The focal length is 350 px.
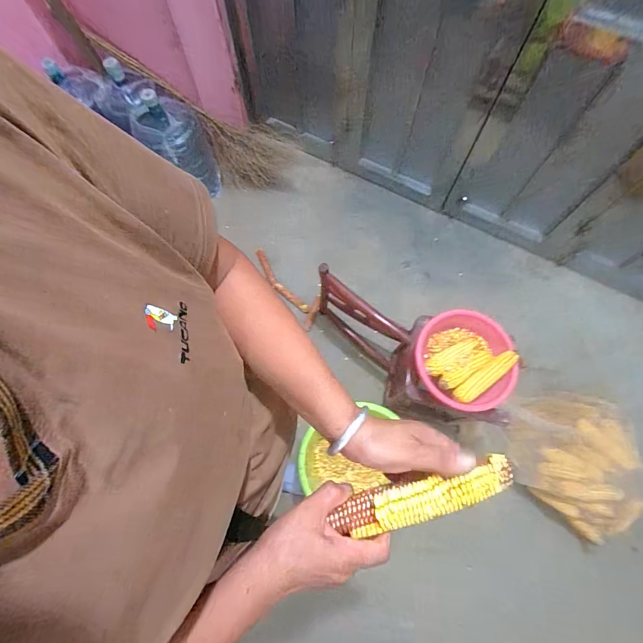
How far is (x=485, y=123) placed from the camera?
145.9cm

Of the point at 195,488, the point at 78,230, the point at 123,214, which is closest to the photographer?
the point at 78,230

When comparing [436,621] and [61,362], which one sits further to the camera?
[436,621]

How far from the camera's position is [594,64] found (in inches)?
42.77

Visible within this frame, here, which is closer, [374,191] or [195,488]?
[195,488]

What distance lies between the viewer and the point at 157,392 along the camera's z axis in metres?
0.205

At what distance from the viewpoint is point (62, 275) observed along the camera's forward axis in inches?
6.74

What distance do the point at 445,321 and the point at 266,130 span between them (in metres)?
1.090

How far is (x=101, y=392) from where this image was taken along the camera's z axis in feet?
0.575

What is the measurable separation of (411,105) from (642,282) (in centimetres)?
120.6

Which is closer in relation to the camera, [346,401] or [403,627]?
[346,401]

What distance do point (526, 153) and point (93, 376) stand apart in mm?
1750

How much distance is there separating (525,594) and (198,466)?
1522 millimetres

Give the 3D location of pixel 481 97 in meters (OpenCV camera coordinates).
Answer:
(0.656, -0.918, 1.413)

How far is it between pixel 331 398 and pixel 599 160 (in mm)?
1541

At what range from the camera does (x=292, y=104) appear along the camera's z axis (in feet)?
5.237

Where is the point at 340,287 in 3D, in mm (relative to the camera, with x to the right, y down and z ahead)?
(63, -113, 1154)

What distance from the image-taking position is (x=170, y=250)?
245 millimetres

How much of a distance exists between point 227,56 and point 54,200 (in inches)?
66.86

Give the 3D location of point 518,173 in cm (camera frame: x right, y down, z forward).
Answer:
(84.7, -63.8, 148.4)

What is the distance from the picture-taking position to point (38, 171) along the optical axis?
17.0cm

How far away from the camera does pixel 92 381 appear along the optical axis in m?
0.172

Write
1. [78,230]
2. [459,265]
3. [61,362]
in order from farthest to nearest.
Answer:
[459,265]
[78,230]
[61,362]
